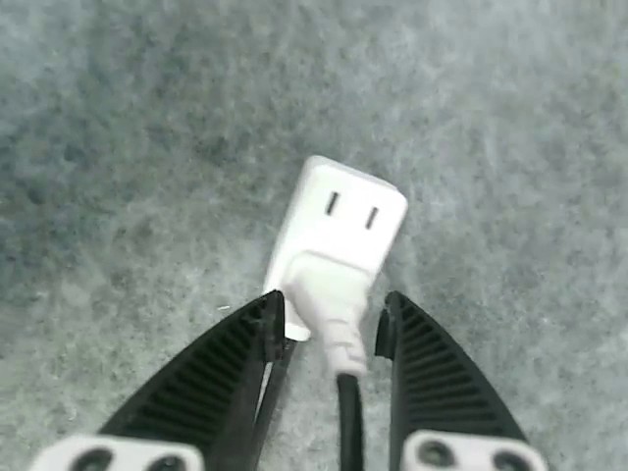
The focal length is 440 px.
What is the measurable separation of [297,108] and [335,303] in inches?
2.32

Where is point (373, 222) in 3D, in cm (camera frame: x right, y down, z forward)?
(1.6, -0.4, 13.7)

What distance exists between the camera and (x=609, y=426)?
17.9cm

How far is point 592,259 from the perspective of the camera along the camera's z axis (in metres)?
0.152

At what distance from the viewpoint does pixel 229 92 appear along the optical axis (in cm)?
13.0

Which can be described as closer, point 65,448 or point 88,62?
point 65,448

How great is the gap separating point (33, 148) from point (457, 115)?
0.417 feet

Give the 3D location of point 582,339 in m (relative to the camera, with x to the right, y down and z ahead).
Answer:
(0.095, 0.038, 0.164)

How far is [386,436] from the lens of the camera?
175 mm

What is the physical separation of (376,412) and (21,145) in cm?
15.1

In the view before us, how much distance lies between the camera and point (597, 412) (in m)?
0.176

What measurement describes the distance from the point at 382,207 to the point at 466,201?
3.0cm

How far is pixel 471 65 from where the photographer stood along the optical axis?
129 mm

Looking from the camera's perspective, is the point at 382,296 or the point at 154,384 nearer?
the point at 154,384

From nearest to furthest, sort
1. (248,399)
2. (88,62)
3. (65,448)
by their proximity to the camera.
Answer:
(65,448) < (248,399) < (88,62)

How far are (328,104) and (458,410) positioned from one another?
0.296 ft

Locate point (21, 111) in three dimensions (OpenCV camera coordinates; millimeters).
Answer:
(-88, -36, 128)

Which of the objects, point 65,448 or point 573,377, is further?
point 573,377

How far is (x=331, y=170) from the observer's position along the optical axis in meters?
0.131

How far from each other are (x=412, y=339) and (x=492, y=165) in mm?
65

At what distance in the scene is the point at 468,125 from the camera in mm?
135

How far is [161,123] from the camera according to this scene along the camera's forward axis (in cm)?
13.2

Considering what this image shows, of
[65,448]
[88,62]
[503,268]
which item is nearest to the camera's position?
[65,448]
